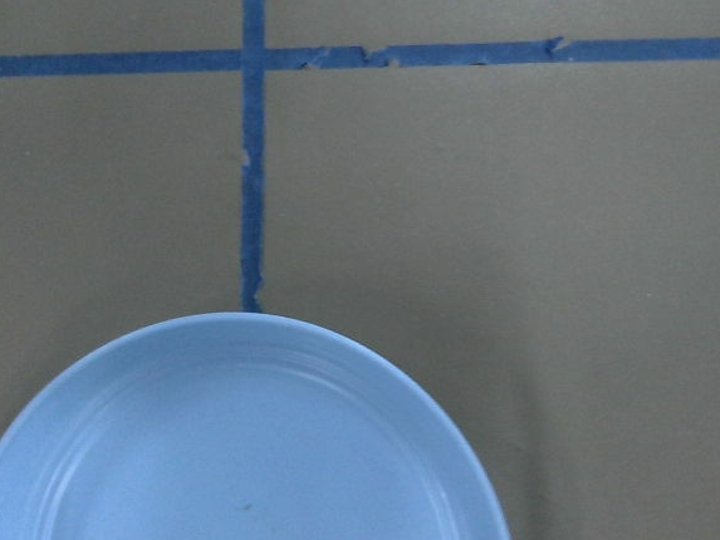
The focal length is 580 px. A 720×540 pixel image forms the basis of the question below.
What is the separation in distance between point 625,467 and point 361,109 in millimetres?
182

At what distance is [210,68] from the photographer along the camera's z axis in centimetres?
25.5

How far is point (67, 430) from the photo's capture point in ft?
0.743

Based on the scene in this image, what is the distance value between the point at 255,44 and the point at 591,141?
5.90 inches

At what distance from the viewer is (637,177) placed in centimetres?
23.9

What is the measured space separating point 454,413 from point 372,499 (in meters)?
0.046

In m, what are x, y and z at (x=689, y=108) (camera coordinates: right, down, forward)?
(0.138, -0.068, 0.241)

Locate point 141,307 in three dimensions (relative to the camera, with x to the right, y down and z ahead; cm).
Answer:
(-9.1, 1.6, 24.4)

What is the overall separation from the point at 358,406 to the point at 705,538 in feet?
0.477

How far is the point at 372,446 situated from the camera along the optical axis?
0.749 ft

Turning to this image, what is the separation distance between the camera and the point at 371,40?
252 mm

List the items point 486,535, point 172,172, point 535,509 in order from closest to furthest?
point 486,535 < point 535,509 < point 172,172

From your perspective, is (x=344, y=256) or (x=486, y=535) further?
(x=344, y=256)

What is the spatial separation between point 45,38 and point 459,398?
0.785ft

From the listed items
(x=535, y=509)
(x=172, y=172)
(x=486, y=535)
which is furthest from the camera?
(x=172, y=172)

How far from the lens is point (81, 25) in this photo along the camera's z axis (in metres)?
0.260

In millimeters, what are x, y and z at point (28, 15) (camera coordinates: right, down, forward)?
(-149, -114, 261)

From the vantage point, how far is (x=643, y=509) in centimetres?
22.7

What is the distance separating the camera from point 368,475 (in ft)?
0.748

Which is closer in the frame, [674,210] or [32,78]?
[674,210]

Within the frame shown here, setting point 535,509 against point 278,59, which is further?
point 278,59

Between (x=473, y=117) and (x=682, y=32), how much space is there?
3.81 inches

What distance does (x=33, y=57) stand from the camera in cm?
25.9
